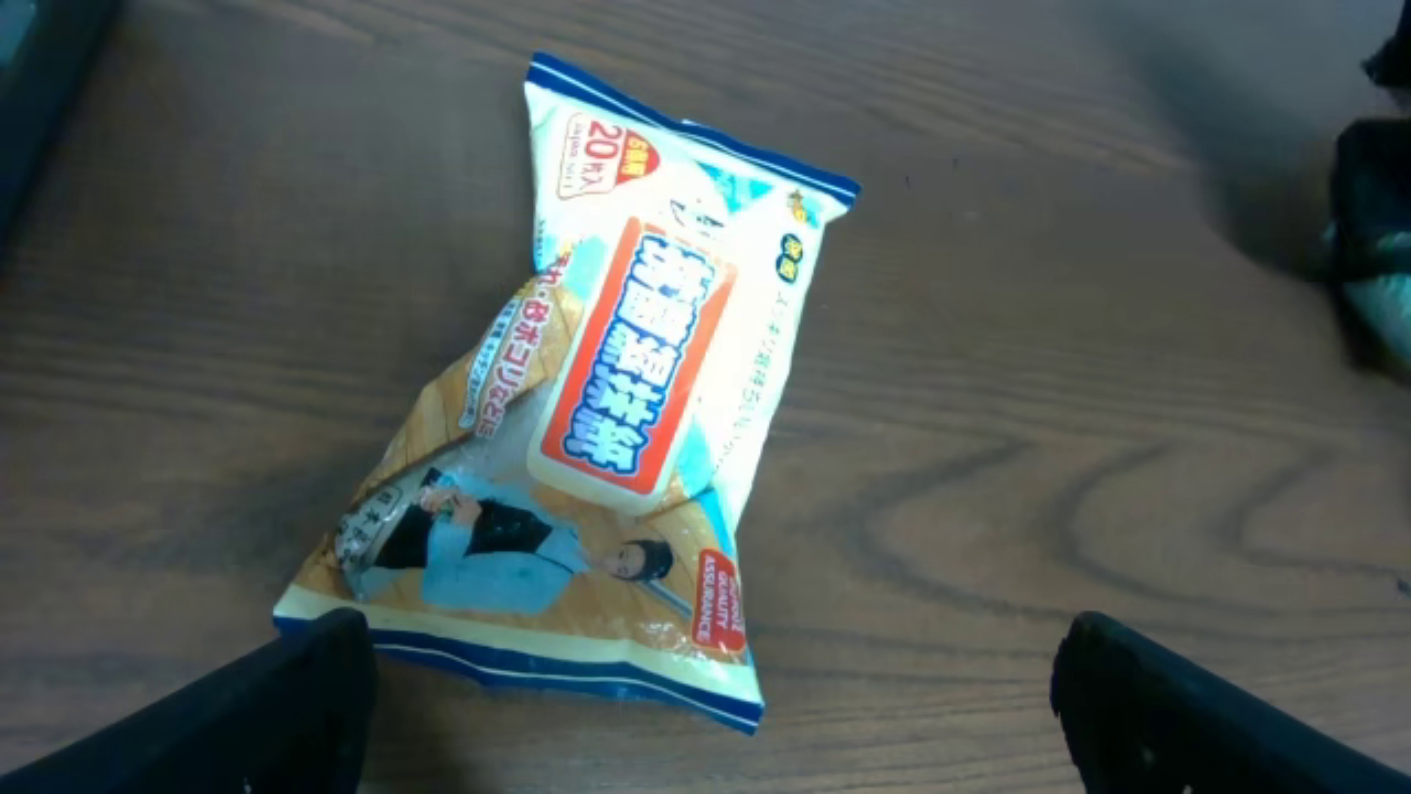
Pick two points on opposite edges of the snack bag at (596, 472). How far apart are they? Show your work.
Real span ≈ 20.2 cm
Edge pixels: (509, 684), (733, 142)
Span in the image = √((733 - 509)² + (684 - 142)²) = 586 px
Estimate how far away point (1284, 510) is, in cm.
34.3
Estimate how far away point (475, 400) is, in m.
0.21
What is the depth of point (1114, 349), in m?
0.36
